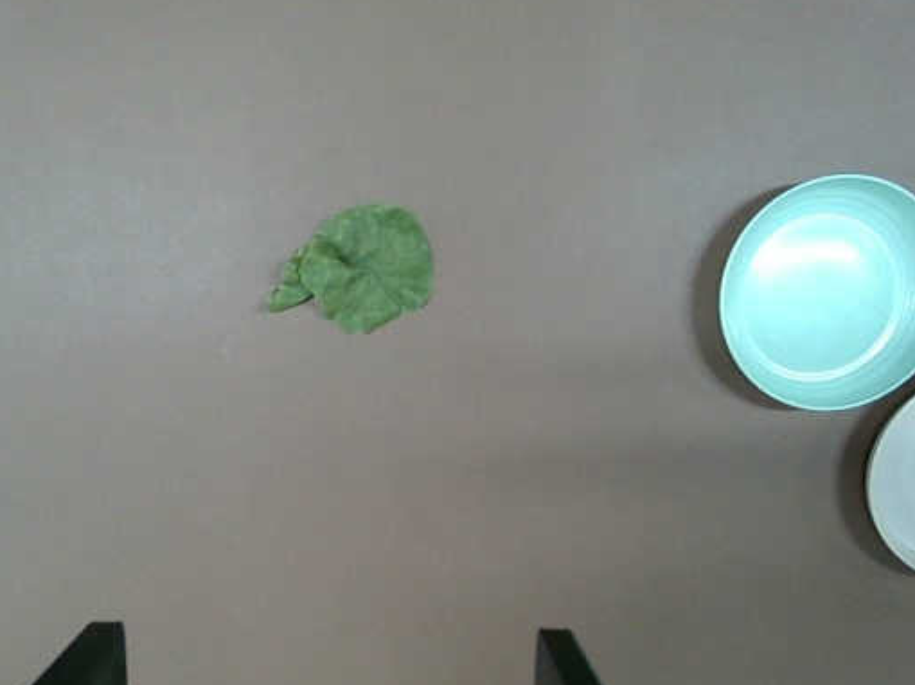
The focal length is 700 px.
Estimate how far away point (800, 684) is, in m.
0.67
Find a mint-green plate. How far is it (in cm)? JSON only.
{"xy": [831, 302], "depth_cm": 60.3}
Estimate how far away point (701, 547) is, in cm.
64.6
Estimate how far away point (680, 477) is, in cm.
63.6
